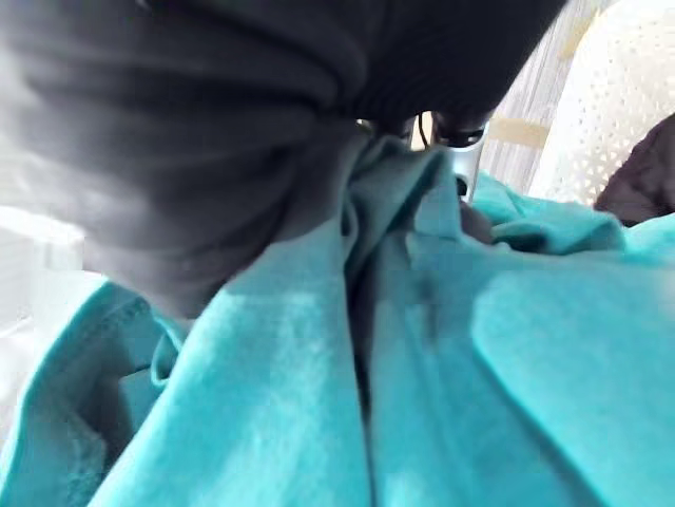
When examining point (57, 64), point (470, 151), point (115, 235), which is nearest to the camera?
point (57, 64)

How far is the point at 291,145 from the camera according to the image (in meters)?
0.06

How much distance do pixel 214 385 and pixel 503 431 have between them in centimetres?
5.3

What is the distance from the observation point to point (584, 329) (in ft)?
0.22

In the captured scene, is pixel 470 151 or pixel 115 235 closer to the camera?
pixel 115 235

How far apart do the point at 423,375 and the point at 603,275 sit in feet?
0.16

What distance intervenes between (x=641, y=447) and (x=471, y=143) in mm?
82

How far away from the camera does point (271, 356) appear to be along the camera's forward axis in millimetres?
63

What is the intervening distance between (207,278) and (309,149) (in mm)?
34

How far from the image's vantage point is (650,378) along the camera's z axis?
6.2cm

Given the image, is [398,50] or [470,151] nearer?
[398,50]

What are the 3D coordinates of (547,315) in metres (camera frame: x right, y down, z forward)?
(0.045, 0.009, 0.067)

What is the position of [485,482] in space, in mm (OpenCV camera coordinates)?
(28, 37, 58)

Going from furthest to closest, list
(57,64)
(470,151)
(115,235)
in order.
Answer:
(470,151) → (115,235) → (57,64)

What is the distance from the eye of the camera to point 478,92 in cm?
7.4

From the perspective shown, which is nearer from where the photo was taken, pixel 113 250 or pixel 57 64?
pixel 57 64

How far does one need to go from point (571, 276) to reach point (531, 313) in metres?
0.01

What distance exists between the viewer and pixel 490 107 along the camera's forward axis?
80 mm

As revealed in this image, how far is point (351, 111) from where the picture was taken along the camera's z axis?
7.5 cm

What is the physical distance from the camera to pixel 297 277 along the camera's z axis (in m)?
0.06

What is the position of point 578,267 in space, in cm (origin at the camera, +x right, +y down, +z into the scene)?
(5.7, 0.0, 7.4)

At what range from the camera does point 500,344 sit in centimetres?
6.3

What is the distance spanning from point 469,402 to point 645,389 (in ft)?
0.11
